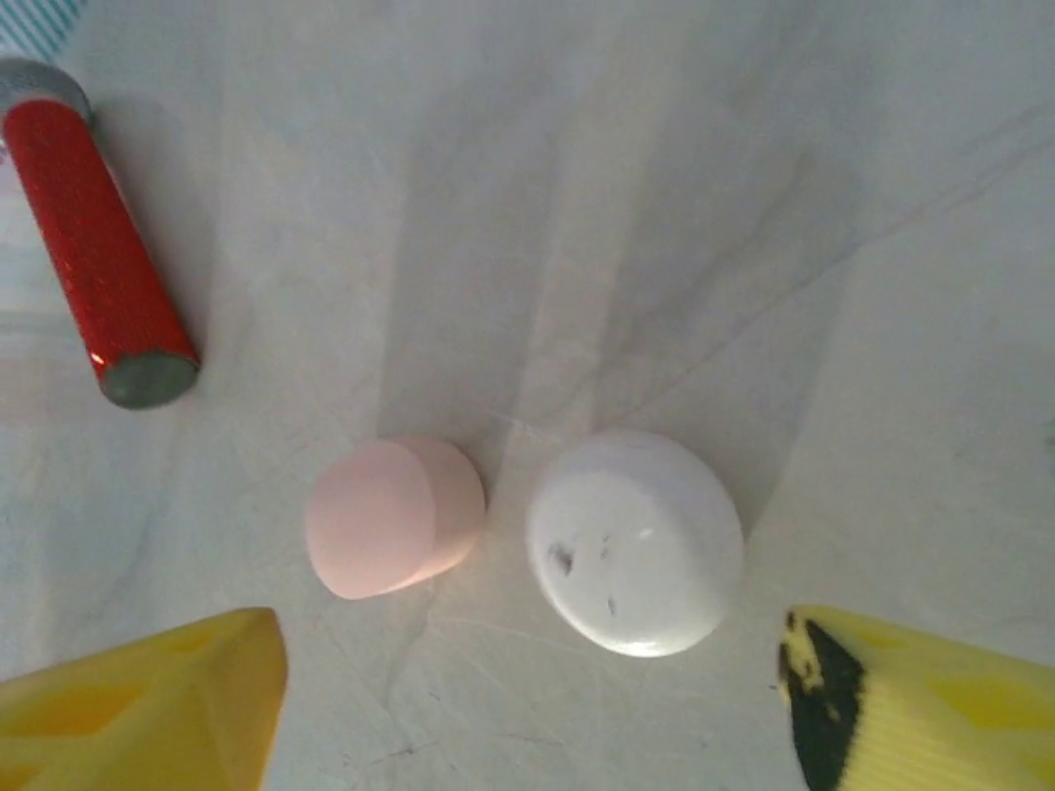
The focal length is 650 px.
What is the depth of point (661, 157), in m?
0.154
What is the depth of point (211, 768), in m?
0.074
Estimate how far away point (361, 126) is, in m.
0.223
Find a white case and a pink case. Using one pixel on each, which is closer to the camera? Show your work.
White case: pixel (635, 541), depth ≈ 13.4 cm
Pink case: pixel (398, 516), depth ≈ 17.3 cm
Depths: 13.4 < 17.3
Answer: white case
